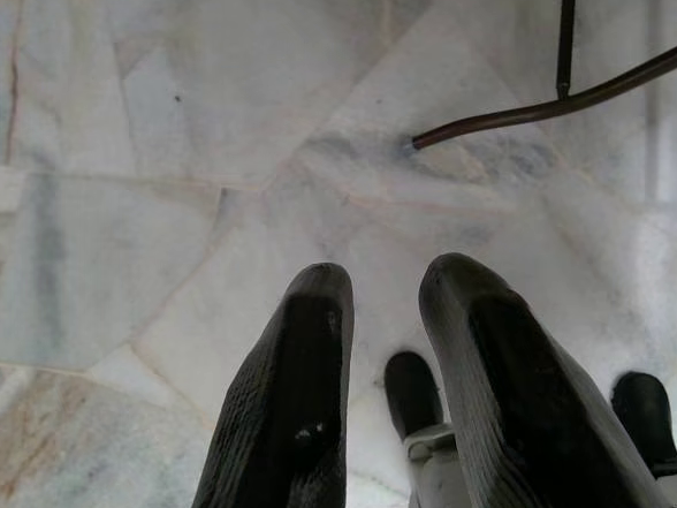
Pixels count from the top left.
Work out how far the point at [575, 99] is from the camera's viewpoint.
It's 55.5 cm away.
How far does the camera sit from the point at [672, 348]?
Around 64.3 cm.
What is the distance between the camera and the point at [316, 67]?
78.5 cm, roughly.
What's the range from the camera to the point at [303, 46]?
About 80.0 cm.
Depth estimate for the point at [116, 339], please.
Around 73.5 cm.
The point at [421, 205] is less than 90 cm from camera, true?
Yep.
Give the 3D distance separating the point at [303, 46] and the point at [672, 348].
Close to 74.6 cm.
